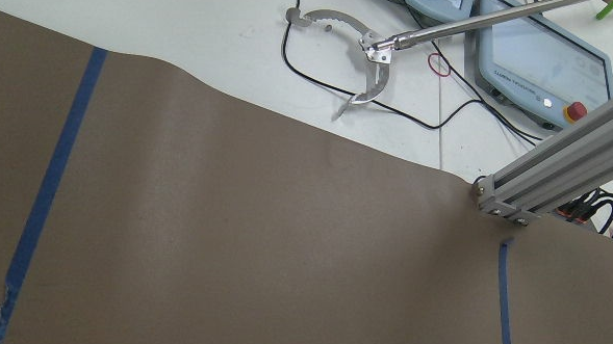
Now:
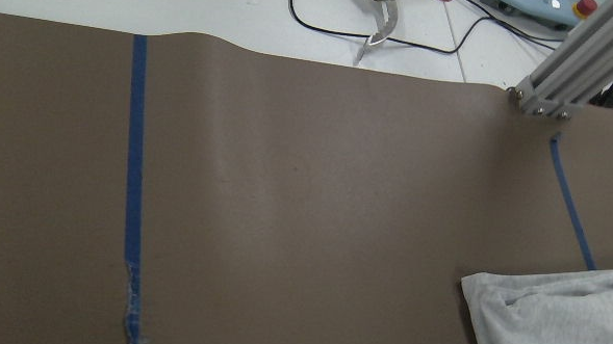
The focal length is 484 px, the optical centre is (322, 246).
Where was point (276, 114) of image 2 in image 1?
[221, 159]
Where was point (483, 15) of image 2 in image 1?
[475, 97]
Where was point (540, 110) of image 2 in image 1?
[497, 211]
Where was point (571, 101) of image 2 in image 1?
[530, 209]
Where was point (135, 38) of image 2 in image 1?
[94, 51]
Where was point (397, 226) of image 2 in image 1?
[316, 302]
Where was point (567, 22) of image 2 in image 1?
[555, 122]
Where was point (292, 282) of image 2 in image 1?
[185, 341]
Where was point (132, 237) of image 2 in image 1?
[21, 258]
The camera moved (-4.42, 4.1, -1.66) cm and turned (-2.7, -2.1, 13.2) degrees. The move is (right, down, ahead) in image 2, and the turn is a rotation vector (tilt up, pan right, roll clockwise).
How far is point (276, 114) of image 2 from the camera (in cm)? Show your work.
In image 1: (221, 159)
Lens distortion: small
With the camera's turn undone = (221, 159) rotated by (2.7, 2.1, -13.2) degrees = (219, 160)
Parallax in x = 219 - 276 = -57 px
Pixels from centre = 219 - 322 = -103 px
Depth = (focal length * move right - pixels from centre * move ahead) / parallax = (484 * (-4.42) - (-103) * (-1.66)) / (-57) = (-2139.28 - 170.98) / (-57) = -2310.26 / (-57) = 40.5 cm
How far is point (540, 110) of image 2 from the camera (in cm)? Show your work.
In image 1: (497, 211)
Lens distortion: small
With the camera's turn undone = (497, 211) rotated by (2.7, 2.1, -13.2) degrees = (503, 146)
Parallax in x = 503 - 540 = -37 px
Pixels from centre = 503 - 322 = 181 px
Depth = (focal length * move right - pixels from centre * move ahead) / parallax = (484 * (-4.42) - 181 * (-1.66)) / (-37) = (-2139.28 - (-300.46)) / (-37) = -1838.82 / (-37) = 49.7 cm
